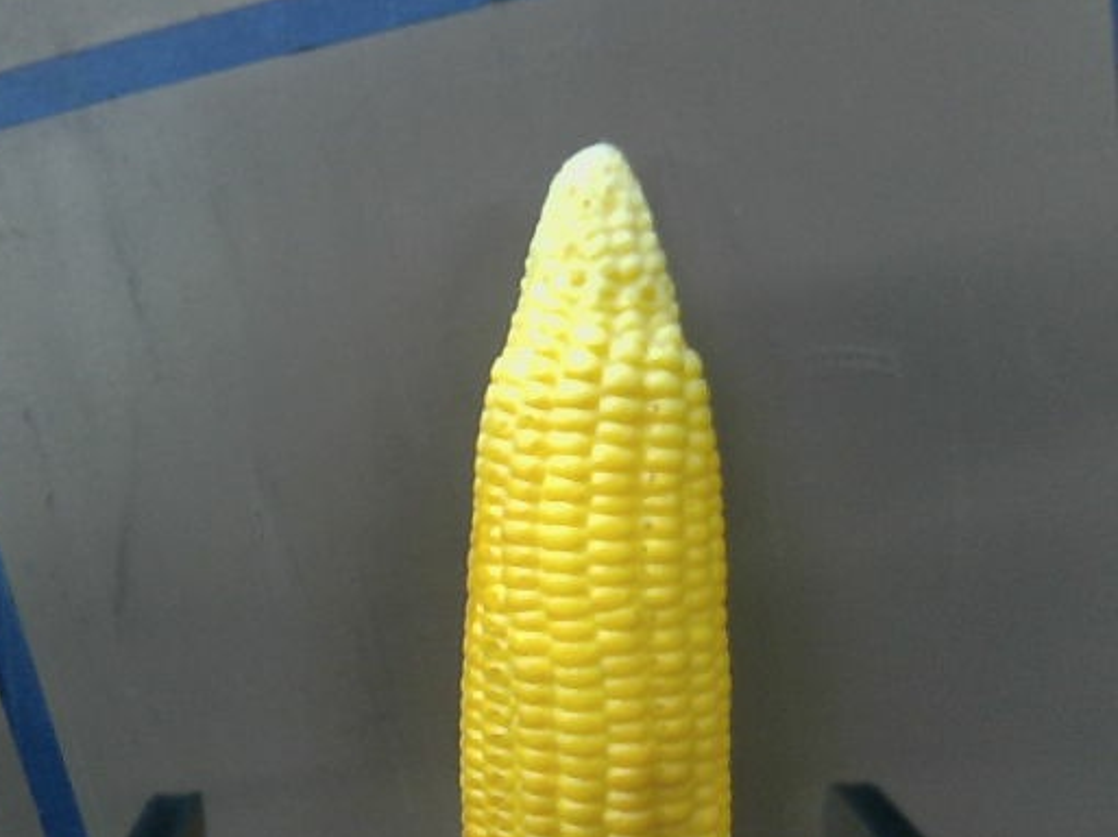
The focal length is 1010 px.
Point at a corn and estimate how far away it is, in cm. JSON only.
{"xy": [598, 670], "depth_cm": 16.2}
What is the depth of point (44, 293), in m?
0.202
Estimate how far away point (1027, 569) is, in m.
0.197
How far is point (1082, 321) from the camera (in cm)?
18.6
